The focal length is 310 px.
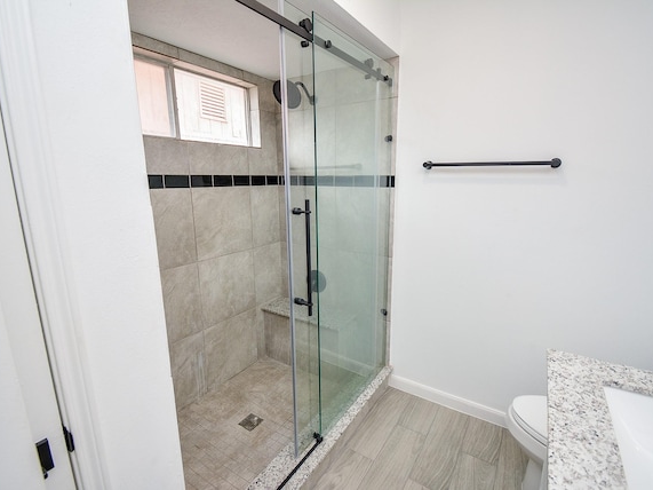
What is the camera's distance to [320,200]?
145 cm

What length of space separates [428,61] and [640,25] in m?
0.89

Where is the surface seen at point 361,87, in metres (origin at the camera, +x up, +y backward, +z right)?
(0.85, -1.67, 0.20)

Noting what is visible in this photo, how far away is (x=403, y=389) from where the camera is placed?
2170 mm

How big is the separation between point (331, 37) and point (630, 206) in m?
1.54

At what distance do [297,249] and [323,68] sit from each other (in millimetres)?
815

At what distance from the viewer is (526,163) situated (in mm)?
1499

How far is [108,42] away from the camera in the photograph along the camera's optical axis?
2.01 ft

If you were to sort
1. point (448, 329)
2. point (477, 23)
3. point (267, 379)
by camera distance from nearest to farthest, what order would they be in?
point (477, 23)
point (448, 329)
point (267, 379)

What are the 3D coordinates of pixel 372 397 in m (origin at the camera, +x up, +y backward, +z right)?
(-0.98, -1.99, 0.30)

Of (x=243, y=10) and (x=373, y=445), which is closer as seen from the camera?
(x=243, y=10)

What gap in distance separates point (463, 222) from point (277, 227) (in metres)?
1.50

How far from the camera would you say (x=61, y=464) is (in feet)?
2.13

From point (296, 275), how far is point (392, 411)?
123 centimetres

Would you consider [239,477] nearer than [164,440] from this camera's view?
No

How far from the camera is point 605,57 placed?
130 cm

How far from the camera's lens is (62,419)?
0.64 metres

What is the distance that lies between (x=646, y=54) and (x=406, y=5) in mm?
1156

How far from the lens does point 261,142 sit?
2.42 metres

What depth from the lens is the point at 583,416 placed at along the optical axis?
757 mm

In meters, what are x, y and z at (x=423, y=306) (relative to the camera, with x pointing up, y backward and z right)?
(-0.40, -1.99, 0.64)

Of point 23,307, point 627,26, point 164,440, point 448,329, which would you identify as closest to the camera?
point 23,307

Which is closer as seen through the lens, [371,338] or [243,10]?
[243,10]
